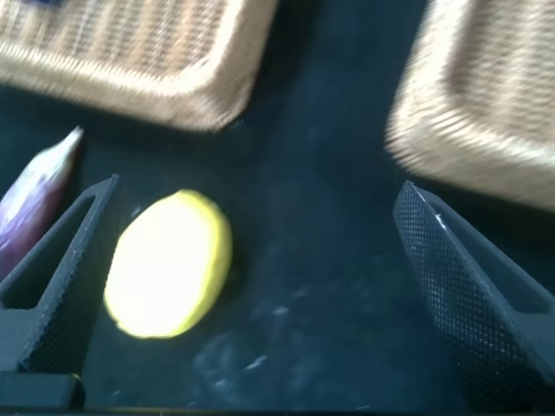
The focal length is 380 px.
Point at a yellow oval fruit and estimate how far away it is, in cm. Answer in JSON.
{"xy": [173, 248], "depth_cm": 19.4}
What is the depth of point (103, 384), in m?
0.249
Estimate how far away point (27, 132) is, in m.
0.277
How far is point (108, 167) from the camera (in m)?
0.262
